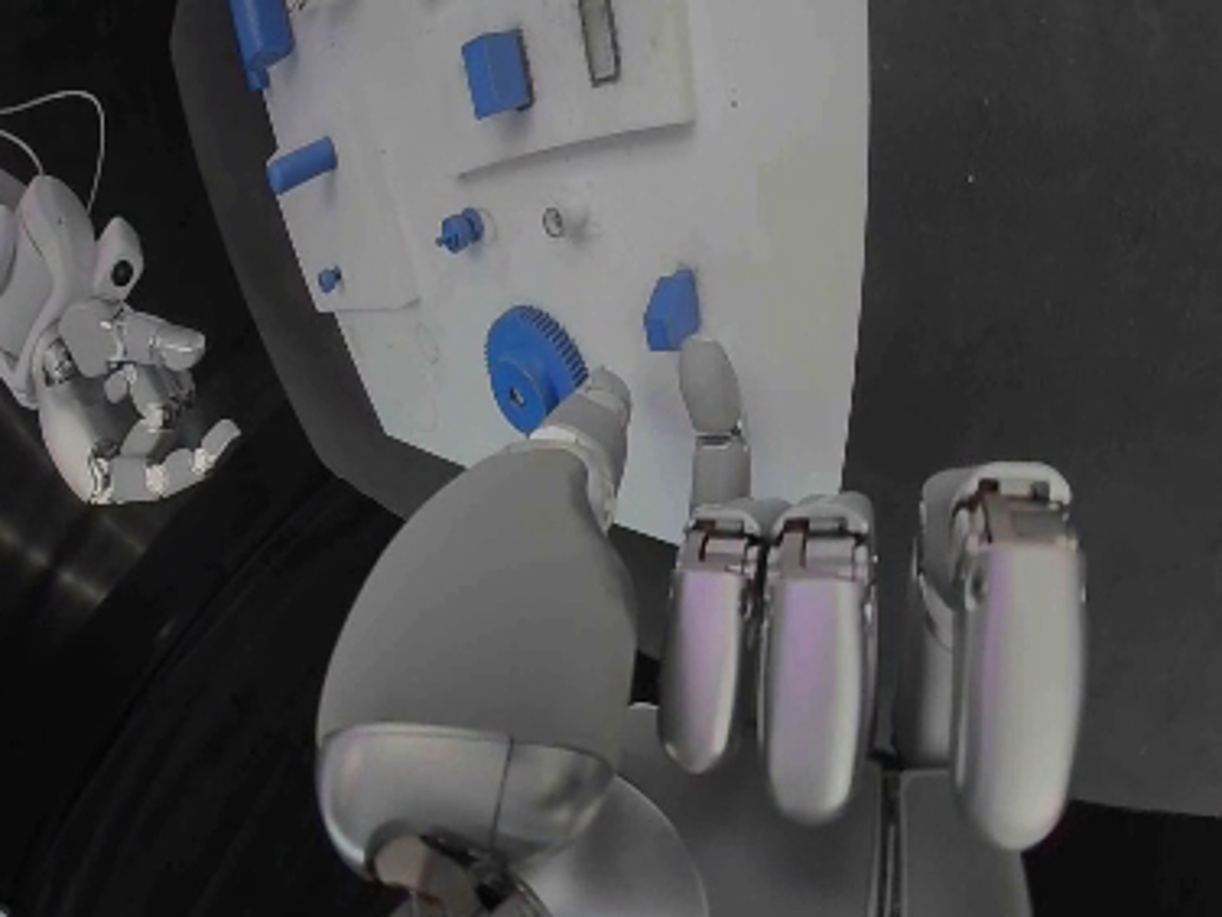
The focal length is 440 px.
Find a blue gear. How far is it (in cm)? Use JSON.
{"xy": [534, 359], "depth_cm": 18.3}
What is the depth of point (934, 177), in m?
0.095
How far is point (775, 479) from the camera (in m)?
0.170
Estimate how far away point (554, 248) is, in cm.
16.6
